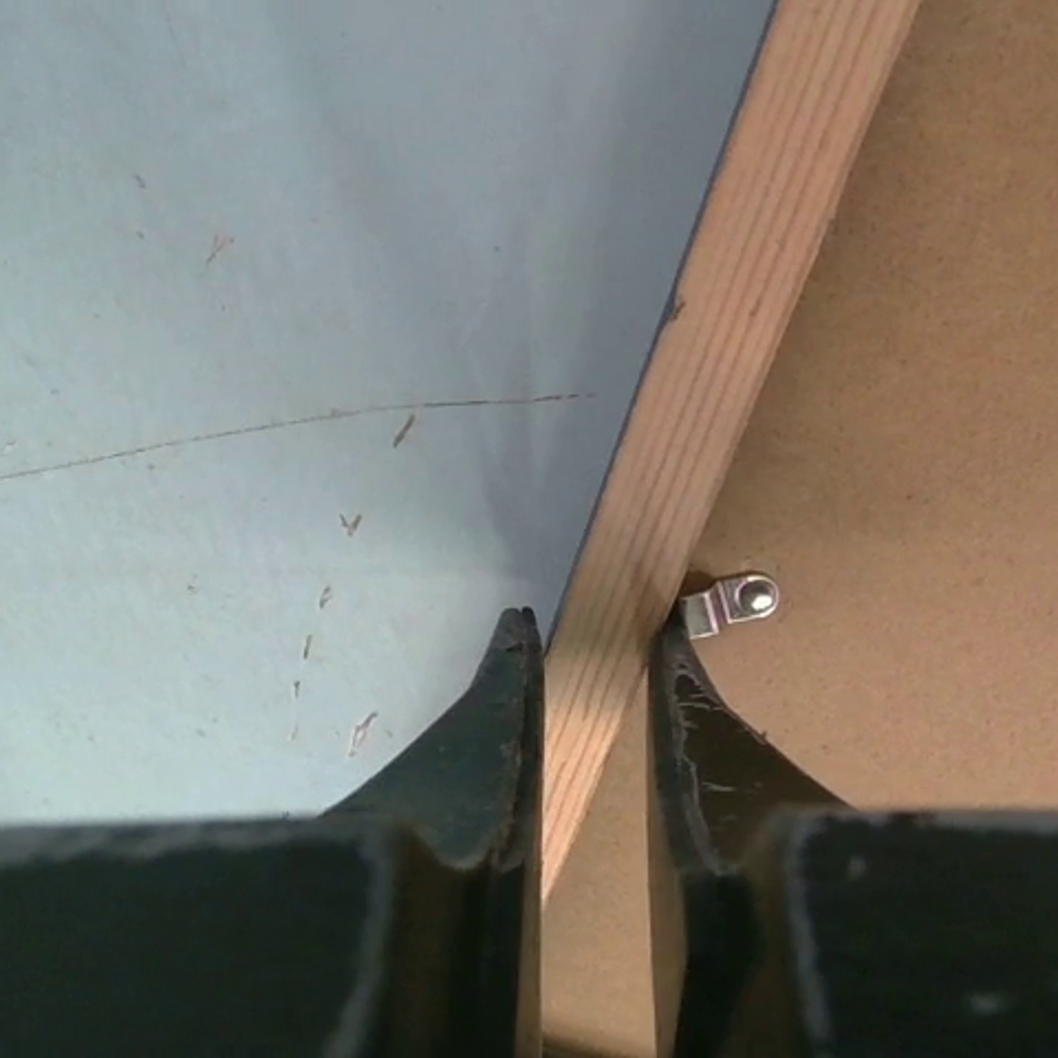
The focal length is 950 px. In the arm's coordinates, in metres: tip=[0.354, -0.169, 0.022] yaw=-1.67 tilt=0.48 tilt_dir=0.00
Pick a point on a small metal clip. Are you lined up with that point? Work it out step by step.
Small metal clip: pixel (741, 600)
Spot straight below the gripper: (620, 612)
Error right in the picture ~ 0.020 m
Error up in the picture ~ 0.005 m
Picture right, in the arm's axes = (cos(yaw), sin(yaw)) = (cos(-1.67), sin(-1.67)) = (-0.099, -0.995)
Picture up, in the arm's axes = (-sin(yaw), cos(yaw)) = (0.995, -0.099)
Move = error right * picture right + error up * picture up = 0.020 * (-0.099, -0.995) + 0.005 * (0.995, -0.099) = (0.003, -0.020) m
Goal = tip + move = (0.354, -0.169) + (0.003, -0.020) = (0.357, -0.189) m
Length of the move = sqrt(0.003**2 + (-0.020)**2) = 0.02022 m
Lined up (within 0.02 m)? 0.02022 >= 0.02, so no
